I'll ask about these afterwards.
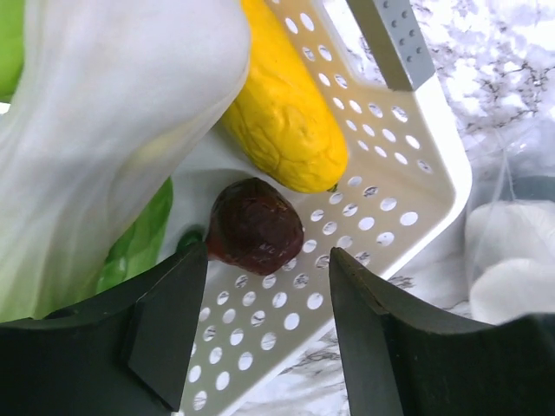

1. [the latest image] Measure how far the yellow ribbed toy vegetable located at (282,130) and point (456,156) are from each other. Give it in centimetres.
7.2
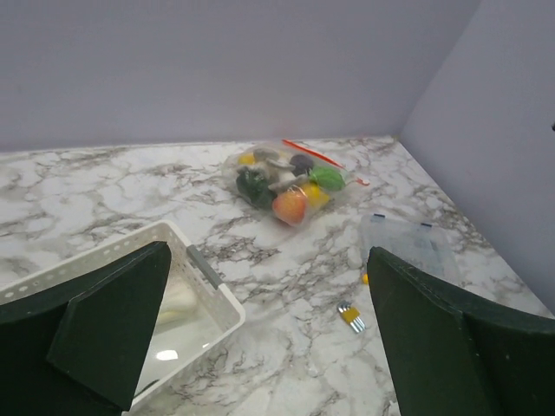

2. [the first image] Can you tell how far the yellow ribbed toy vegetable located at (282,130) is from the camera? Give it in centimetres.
14.4
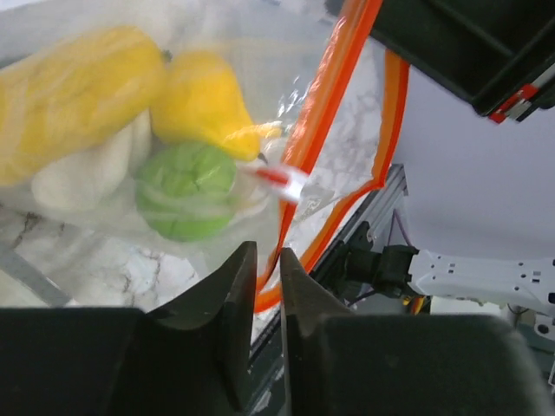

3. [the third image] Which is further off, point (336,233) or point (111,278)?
point (336,233)
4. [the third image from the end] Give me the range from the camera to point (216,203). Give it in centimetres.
18.3
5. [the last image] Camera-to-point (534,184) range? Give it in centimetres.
67.2
